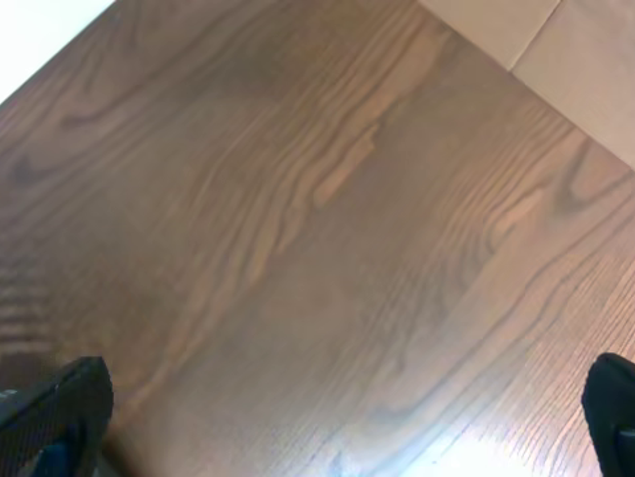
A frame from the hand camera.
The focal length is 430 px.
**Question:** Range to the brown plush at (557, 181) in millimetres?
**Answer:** I can't tell, because I don't see any brown plush.

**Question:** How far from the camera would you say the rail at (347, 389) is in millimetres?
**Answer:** I don't see the rail anywhere in the frame.

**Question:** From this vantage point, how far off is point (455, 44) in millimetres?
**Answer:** 503 mm

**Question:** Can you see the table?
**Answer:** Yes

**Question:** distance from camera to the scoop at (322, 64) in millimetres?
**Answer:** I can't find the scoop in this picture.

